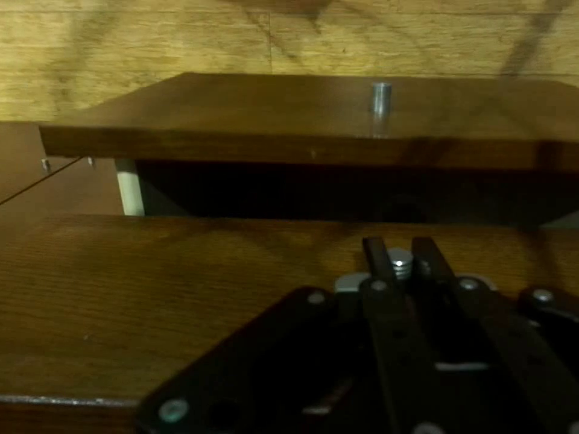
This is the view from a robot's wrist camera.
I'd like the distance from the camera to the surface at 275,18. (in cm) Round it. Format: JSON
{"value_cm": 113}
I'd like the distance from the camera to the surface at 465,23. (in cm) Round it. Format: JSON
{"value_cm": 110}
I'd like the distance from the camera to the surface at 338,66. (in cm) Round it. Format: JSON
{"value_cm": 117}
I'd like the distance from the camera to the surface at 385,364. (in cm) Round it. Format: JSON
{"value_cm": 9}
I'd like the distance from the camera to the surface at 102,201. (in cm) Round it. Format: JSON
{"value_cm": 72}
